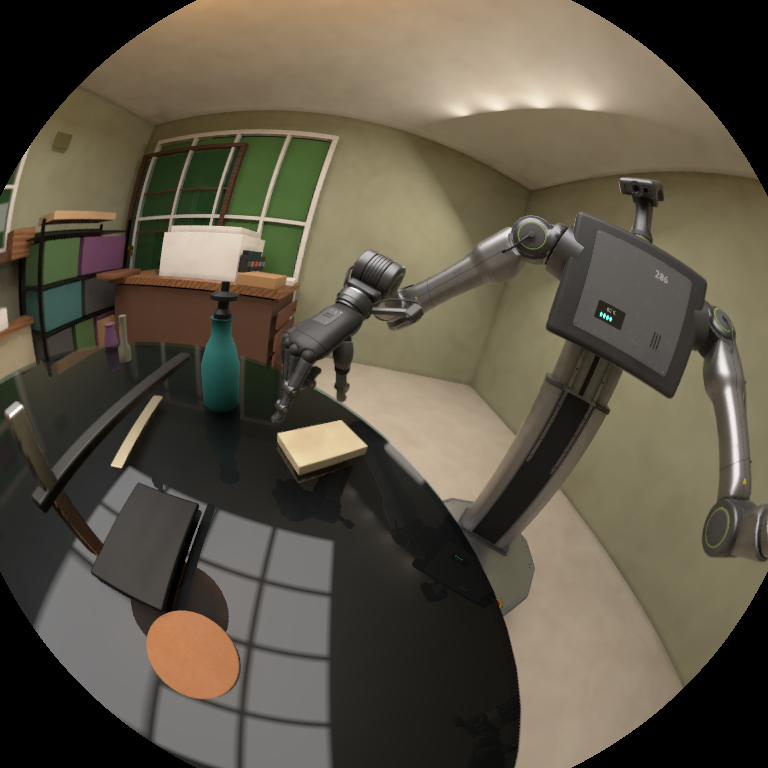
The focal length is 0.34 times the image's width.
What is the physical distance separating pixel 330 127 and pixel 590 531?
4397 mm

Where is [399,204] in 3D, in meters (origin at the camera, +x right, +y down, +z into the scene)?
(0.165, -1.910, 2.277)

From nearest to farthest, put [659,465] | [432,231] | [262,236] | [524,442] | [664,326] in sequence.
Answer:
[664,326] < [524,442] < [659,465] < [262,236] < [432,231]

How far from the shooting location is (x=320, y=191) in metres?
2.072

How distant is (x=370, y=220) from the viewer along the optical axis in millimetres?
2323

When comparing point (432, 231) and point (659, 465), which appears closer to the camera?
point (659, 465)

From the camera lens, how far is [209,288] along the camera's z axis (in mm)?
1504

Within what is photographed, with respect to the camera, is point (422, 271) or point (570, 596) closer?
point (570, 596)

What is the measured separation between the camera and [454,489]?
58.21 inches

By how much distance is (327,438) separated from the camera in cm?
45.0

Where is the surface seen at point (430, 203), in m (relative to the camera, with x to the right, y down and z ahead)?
(0.508, -1.972, 2.304)

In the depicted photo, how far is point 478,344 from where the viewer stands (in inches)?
123.58

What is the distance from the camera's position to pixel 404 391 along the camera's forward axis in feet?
8.672

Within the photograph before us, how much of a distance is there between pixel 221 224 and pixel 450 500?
3.120 metres

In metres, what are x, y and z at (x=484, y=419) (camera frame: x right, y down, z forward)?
(1.048, 0.370, 2.530)

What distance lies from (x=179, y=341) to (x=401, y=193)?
2.590 m

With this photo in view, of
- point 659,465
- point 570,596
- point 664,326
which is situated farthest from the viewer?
point 659,465

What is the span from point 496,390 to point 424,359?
3.119ft

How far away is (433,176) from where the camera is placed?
2156mm

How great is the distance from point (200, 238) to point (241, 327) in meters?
0.849

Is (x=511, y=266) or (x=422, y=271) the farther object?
(x=422, y=271)

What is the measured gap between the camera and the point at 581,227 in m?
0.355

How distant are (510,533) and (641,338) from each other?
79.2 cm
